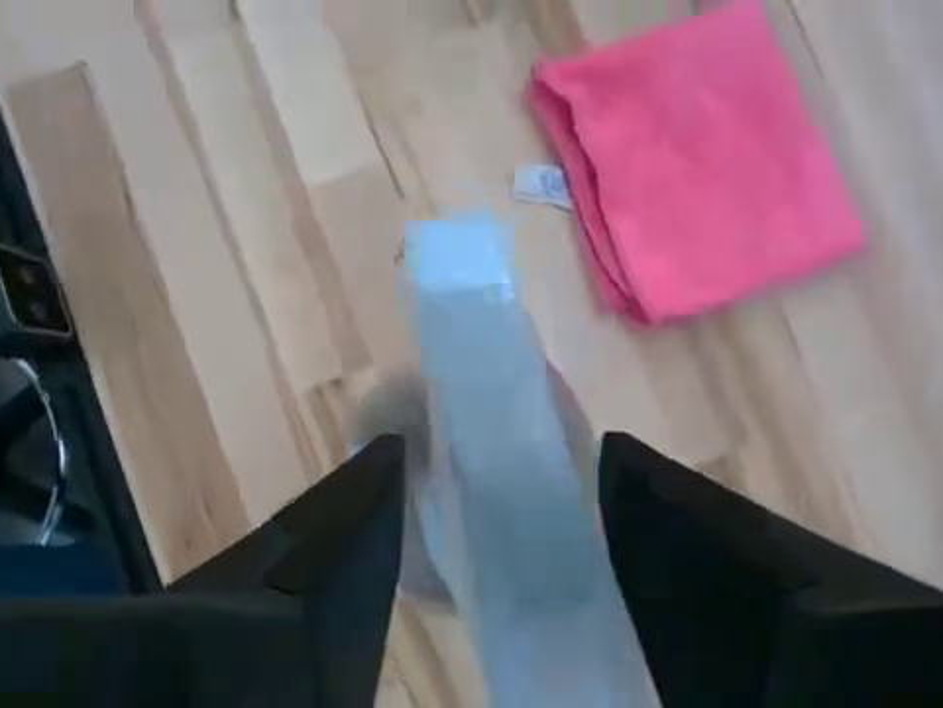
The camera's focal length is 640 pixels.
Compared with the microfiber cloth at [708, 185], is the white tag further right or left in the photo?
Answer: left
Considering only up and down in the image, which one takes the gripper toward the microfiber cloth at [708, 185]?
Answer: up
